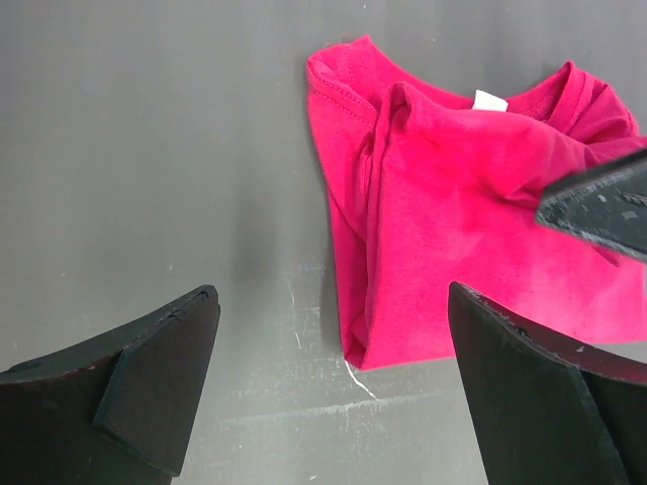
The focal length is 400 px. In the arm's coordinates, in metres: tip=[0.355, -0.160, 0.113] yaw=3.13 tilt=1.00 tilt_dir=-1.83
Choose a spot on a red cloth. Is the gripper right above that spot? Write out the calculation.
Red cloth: pixel (437, 181)
Spot straight below the gripper: (278, 287)
Offset right in the image ≈ 0.085 m
Offset up in the image ≈ 0.062 m
Image right, in the arm's axes = (cos(yaw), sin(yaw)) = (cos(3.13), sin(3.13)) = (-1.000, 0.012)
Image up, in the arm's axes = (-sin(yaw), cos(yaw)) = (-0.012, -1.000)
Move = offset right × image right + offset up × image up = 0.085 × (-1.000, 0.012) + 0.062 × (-0.012, -1.000) = (-0.086, -0.061) m
Target = tip + move = (0.355, -0.160) + (-0.086, -0.061) = (0.269, -0.221) m
Distance to move = √((-0.086)² + (-0.061)²) = 0.105 m
Lined up (within 0.02 m)? 0.105 ≥ 0.02, so no
